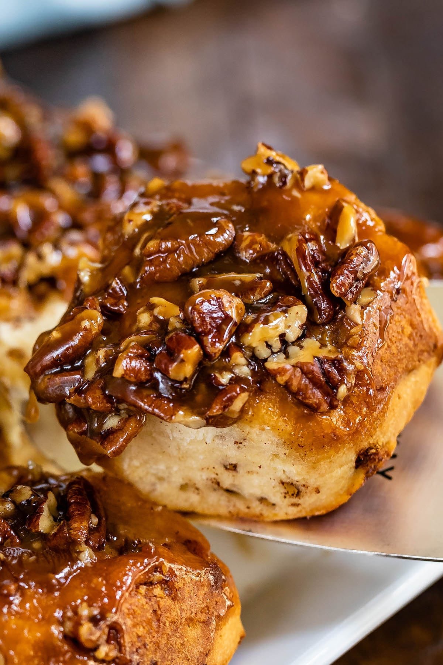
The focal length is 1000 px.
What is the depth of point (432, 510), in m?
0.241
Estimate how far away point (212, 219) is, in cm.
23.1
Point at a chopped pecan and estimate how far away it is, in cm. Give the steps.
Location: (185, 250)
Edge pixels: (141, 271), (233, 227)
Size in the image = √((233 − 141)² + (271 − 227)²) = 102 px
True size ≈ 2.3 cm
Distance = focal length × true size / size in the image = 1000 × 2.3 / 102 = 22.5 cm
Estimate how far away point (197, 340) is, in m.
0.211
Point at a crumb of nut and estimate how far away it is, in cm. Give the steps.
Location: (236, 285)
Edge pixels: (190, 281), (271, 288)
Size in the image = √((271 − 190)² + (288 − 281)²) = 81 px
True size ≈ 1.8 cm
Distance = focal length × true size / size in the image = 1000 × 1.8 / 81 = 22.2 cm
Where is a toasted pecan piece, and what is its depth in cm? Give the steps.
Location: (313, 374)
Edge pixels: (270, 358), (350, 388)
Size in the image = √((350 − 270)² + (388 − 358)²) = 85 px
True size ≈ 1.8 cm
Distance = focal length × true size / size in the image = 1000 × 1.8 / 85 = 21.2 cm
